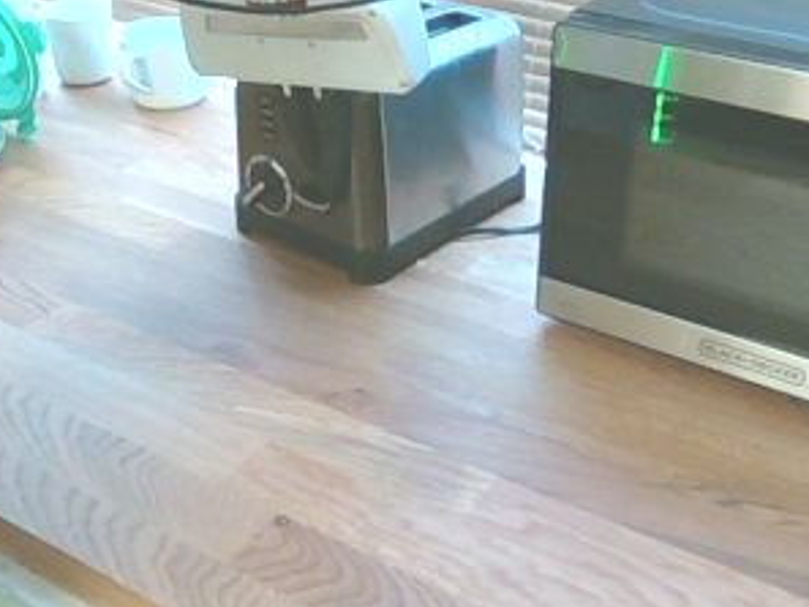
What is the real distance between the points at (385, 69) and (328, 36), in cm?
4.8
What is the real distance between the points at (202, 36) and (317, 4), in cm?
12.5
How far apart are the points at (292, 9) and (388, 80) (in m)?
0.081
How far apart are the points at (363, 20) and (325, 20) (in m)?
0.032
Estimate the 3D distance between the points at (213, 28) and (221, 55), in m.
0.022
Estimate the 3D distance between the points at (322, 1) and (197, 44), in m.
0.139
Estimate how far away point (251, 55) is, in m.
0.796
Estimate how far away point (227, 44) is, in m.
0.801
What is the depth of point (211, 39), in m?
0.806
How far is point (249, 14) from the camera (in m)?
0.778
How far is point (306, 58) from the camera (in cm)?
77.3
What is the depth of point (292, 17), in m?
0.761
